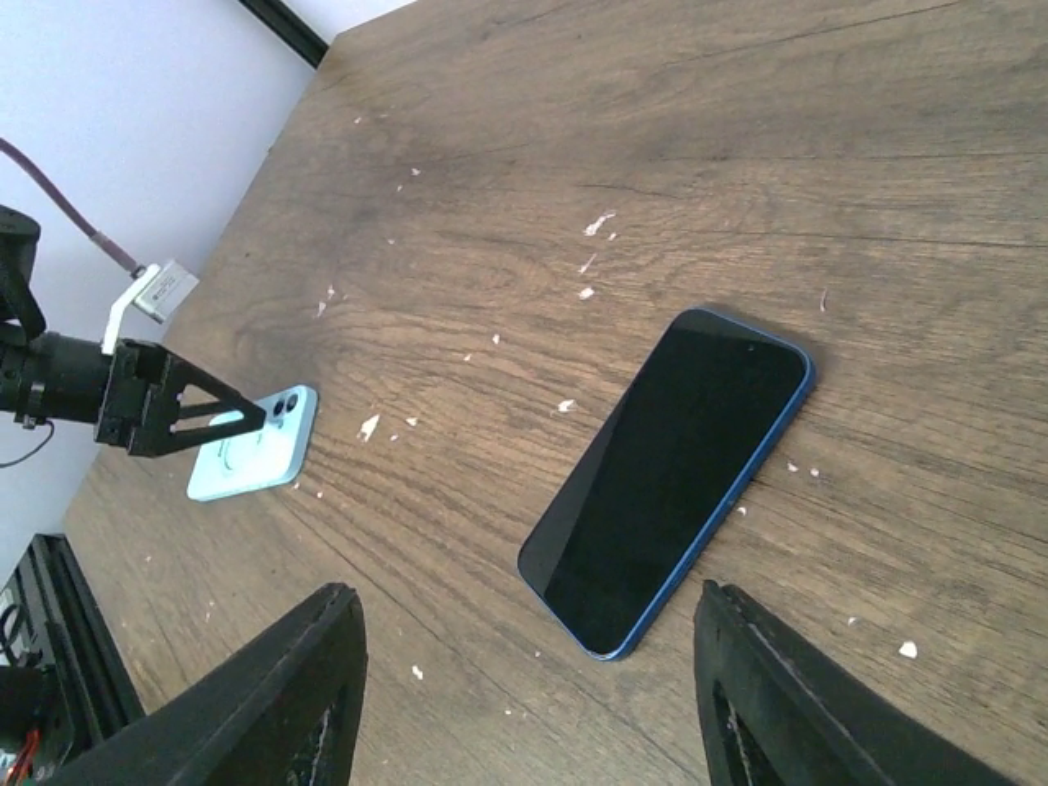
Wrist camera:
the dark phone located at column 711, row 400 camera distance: 26.5 centimetres
